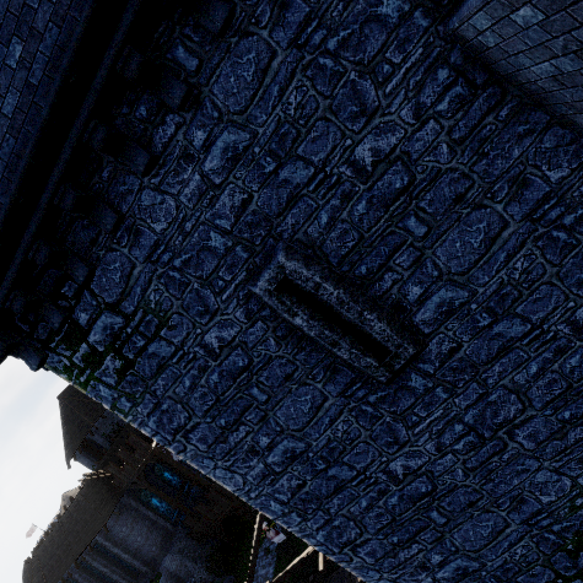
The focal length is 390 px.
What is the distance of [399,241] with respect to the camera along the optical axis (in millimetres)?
5277

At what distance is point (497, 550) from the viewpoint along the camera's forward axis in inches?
280

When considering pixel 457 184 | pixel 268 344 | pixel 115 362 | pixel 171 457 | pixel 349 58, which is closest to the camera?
pixel 349 58

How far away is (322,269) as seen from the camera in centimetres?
542

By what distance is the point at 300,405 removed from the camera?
21.1 ft

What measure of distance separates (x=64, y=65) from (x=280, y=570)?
33.1m

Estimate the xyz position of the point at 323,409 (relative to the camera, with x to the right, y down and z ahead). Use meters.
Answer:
(0.48, 1.83, 6.40)

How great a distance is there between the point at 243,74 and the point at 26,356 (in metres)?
5.75

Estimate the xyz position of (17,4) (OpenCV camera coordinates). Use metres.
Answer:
(-3.19, -3.35, 4.10)

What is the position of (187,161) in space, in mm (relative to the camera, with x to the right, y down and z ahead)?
(-1418, -1770, 5105)

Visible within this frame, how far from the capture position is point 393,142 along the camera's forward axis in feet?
15.8

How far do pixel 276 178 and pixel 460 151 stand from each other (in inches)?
89.1

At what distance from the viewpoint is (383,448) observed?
657 centimetres

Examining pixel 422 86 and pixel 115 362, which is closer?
pixel 422 86

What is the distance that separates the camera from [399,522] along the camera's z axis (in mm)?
7106

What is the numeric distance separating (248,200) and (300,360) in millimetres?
2532

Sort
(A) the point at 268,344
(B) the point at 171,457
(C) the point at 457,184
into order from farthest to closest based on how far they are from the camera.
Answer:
1. (B) the point at 171,457
2. (A) the point at 268,344
3. (C) the point at 457,184

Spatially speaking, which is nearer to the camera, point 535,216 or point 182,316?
point 535,216

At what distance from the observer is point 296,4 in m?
4.32

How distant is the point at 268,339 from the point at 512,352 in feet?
11.1

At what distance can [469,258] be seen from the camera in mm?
5287

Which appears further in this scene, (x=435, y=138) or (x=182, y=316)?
(x=182, y=316)

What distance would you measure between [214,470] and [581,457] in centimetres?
570
